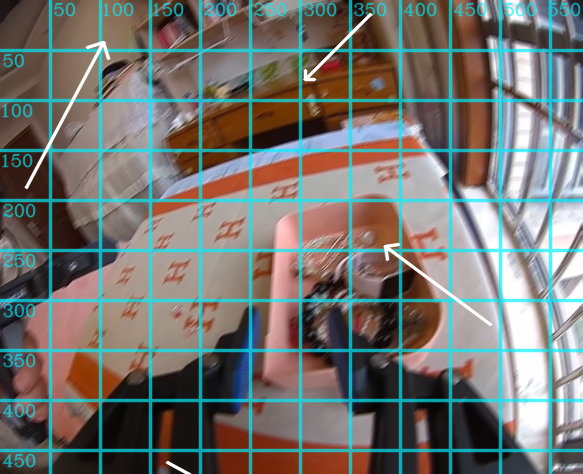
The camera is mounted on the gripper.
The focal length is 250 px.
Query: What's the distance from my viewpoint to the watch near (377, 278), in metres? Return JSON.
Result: {"value_m": 0.179}
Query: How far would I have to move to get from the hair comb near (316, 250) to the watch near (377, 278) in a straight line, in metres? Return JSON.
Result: {"value_m": 0.097}
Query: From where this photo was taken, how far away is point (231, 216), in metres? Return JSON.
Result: {"value_m": 0.411}
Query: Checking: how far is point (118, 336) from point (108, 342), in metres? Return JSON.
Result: {"value_m": 0.029}
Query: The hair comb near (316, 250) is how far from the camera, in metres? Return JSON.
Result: {"value_m": 0.266}
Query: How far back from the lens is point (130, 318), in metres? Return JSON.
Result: {"value_m": 0.324}
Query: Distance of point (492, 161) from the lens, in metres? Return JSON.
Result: {"value_m": 0.608}
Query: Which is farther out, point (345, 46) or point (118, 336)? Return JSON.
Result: {"value": "point (345, 46)"}
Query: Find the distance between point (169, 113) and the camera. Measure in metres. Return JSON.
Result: {"value_m": 1.245}
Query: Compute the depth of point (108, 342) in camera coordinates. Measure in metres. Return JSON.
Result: {"value_m": 0.304}
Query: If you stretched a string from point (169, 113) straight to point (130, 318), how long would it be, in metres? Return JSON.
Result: {"value_m": 1.375}
